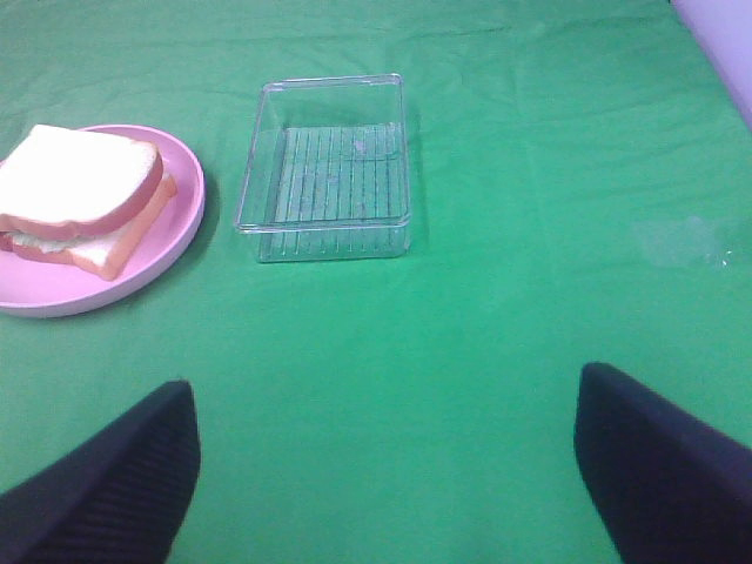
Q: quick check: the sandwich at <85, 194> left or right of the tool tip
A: left
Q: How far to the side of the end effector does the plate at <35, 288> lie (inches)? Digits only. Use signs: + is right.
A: -9.7
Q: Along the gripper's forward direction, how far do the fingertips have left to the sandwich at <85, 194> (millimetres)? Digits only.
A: 350
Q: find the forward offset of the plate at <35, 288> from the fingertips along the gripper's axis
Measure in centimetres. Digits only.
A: 30.8
